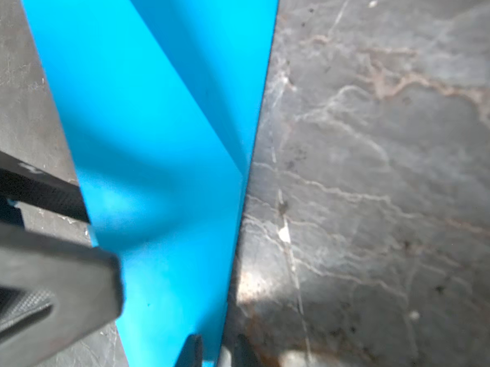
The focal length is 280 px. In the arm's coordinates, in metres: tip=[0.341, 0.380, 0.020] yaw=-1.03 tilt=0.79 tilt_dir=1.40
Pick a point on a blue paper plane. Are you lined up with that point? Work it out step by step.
Blue paper plane: pixel (165, 113)
Spot straight below the gripper: (222, 342)
Offset right in the image ≈ -0.010 m
Offset up in the image ≈ 0.073 m
Image right, in the arm's axes = (cos(yaw), sin(yaw)) = (cos(-1.03), sin(-1.03)) = (0.515, -0.857)
Image up, in the arm's axes = (-sin(yaw), cos(yaw)) = (0.857, 0.515)
Move = offset right × image right + offset up × image up = -0.010 × (0.515, -0.857) + 0.073 × (0.857, 0.515) = (0.057, 0.046) m
Goal = tip + move = (0.341, 0.380) + (0.057, 0.046) = (0.398, 0.426) m
Distance to move = √(0.057² + 0.046²) = 0.073 m
Lined up (within 0.02 m)? 0.073 ≥ 0.02, so no
